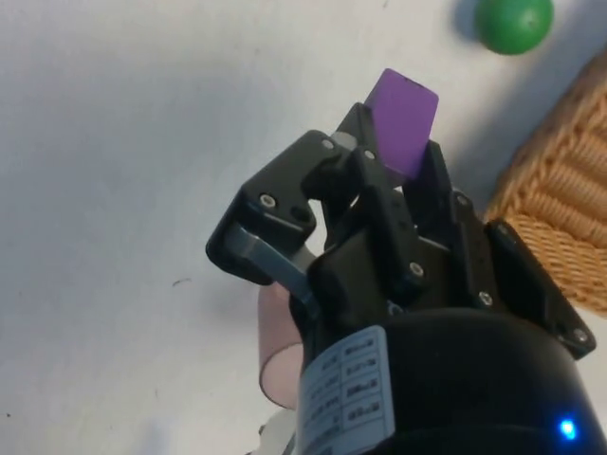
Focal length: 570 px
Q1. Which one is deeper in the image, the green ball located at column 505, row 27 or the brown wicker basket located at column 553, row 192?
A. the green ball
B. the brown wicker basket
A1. B

